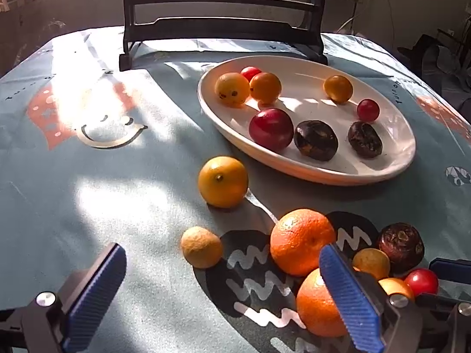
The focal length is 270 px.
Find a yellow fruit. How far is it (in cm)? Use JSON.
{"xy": [200, 248], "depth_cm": 15.9}
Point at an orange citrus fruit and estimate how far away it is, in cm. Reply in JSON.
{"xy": [300, 234], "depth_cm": 15.6}
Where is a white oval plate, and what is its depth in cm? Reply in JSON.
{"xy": [302, 99], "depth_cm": 33.2}
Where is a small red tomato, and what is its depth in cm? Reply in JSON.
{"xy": [422, 281], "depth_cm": 14.0}
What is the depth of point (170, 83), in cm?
33.7
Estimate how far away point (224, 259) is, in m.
0.175
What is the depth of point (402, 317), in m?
0.059
